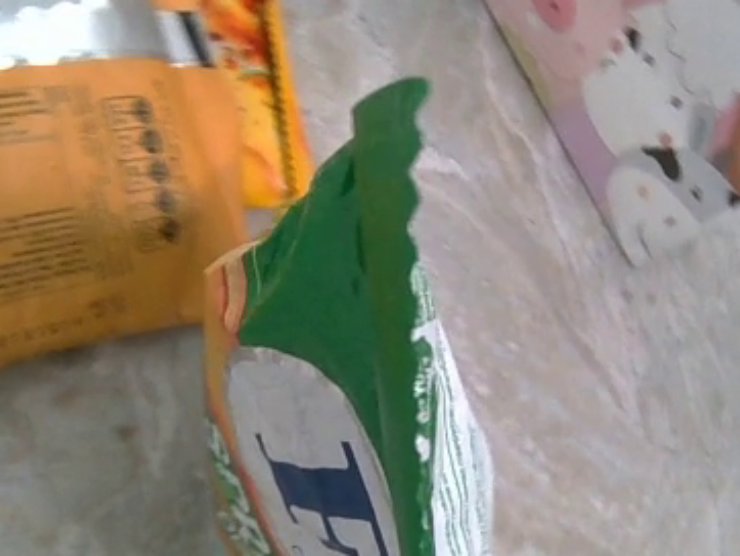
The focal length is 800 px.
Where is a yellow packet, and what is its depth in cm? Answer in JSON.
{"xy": [240, 11], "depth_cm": 24.6}
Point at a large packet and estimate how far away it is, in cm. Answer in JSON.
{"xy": [3, 184], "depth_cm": 18.4}
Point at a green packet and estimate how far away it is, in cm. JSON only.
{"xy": [348, 446], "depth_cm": 11.6}
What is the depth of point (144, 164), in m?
0.202
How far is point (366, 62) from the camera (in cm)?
30.3
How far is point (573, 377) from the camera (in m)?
0.300
